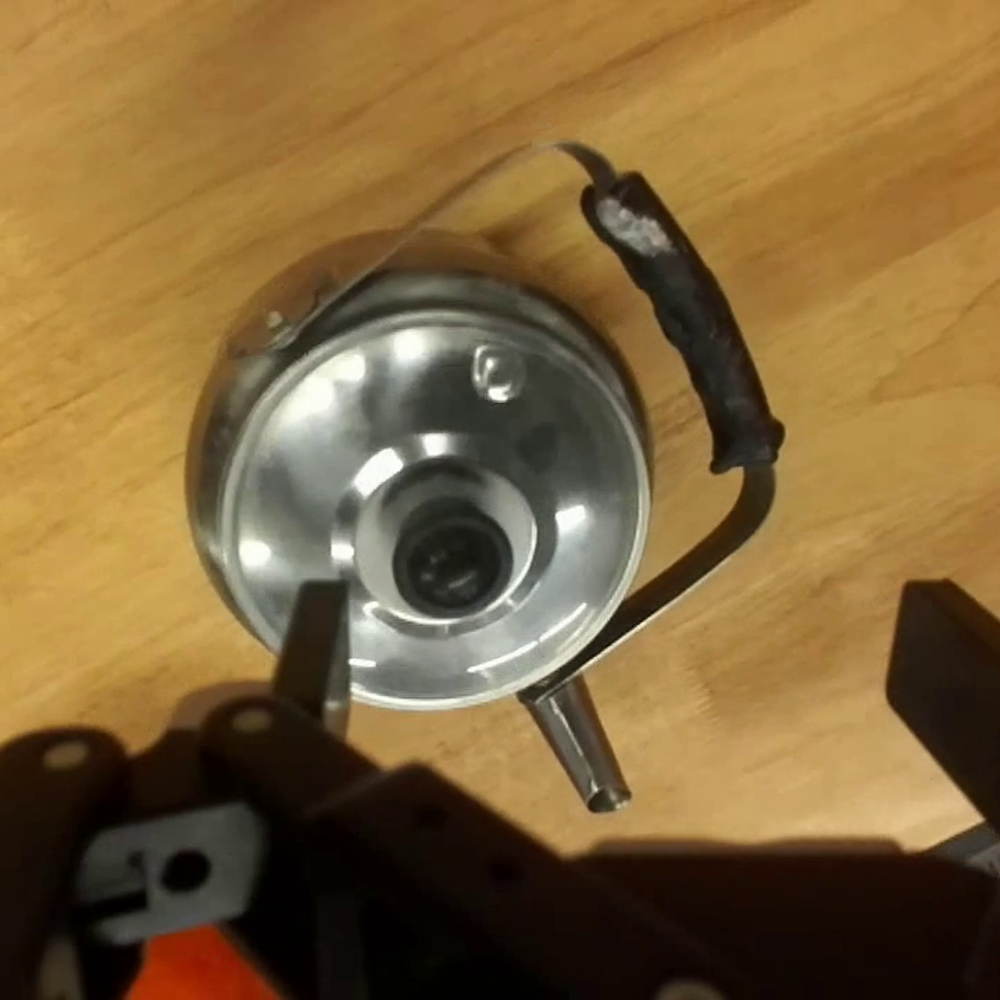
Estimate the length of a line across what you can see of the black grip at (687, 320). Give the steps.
True size ≈ 7.5 cm
Opposite edges: (617, 178), (758, 464)
Size in the image = sqrt((758 - 617)^2 + (464 - 178)^2) = 319 px
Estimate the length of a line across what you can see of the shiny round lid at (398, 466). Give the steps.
True size ≈ 9.6 cm
Opposite edges: (267, 388), (620, 598)
Size in the image = sqrt((620 - 267)^2 + (598 - 388)^2) = 411 px
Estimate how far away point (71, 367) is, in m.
0.28
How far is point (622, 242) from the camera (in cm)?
21.8
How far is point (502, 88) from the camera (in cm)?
26.2
